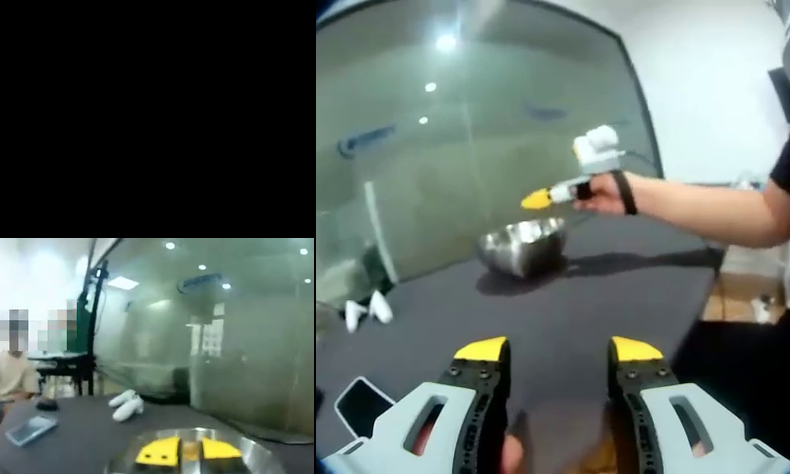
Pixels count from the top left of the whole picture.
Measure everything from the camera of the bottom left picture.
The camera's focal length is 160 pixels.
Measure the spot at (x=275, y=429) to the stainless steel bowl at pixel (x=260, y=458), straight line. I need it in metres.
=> Roughly 0.315m in a straight line.
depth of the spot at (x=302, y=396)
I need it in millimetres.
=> That's 297mm.
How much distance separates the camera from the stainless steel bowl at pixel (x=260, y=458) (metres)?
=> Around 0.143m.
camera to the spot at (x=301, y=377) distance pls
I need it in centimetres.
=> 30.4cm from the camera.
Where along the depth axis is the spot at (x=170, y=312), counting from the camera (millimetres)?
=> It's 758mm away.
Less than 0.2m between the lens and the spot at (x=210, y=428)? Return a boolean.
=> false
